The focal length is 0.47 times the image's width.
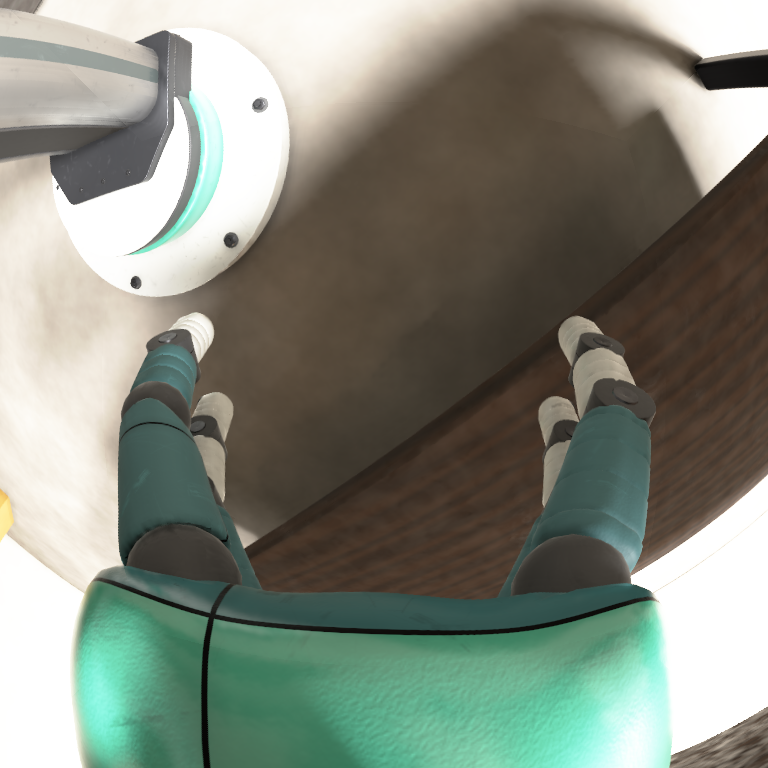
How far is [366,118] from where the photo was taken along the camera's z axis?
1.426ft

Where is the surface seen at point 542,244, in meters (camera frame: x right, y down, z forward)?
(0.266, -0.234, 0.531)

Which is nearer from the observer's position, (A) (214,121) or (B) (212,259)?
(A) (214,121)

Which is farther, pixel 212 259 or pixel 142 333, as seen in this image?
pixel 142 333

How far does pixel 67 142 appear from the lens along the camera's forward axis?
0.826ft

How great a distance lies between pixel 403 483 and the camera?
457mm

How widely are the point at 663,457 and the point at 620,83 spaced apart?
629 mm

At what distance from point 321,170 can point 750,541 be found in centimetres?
246.7

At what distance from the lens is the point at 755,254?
261 millimetres

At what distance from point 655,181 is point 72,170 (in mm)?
953

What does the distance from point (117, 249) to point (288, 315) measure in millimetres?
317

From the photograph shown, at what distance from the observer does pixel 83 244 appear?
0.391 meters

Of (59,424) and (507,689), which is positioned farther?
(59,424)

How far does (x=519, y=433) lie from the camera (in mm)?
410

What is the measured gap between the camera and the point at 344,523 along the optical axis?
50.9cm

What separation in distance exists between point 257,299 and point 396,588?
606mm

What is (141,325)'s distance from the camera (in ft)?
2.028

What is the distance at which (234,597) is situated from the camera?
0.114ft

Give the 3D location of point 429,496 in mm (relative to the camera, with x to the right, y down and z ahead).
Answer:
(62, 154, 471)

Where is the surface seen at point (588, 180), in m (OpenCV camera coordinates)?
(0.340, -0.339, 0.463)

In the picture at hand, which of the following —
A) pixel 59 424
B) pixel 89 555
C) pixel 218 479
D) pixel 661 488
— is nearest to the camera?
pixel 218 479

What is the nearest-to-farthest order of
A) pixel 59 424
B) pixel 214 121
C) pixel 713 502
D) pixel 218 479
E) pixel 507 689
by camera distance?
1. pixel 507 689
2. pixel 218 479
3. pixel 214 121
4. pixel 713 502
5. pixel 59 424

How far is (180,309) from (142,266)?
118mm
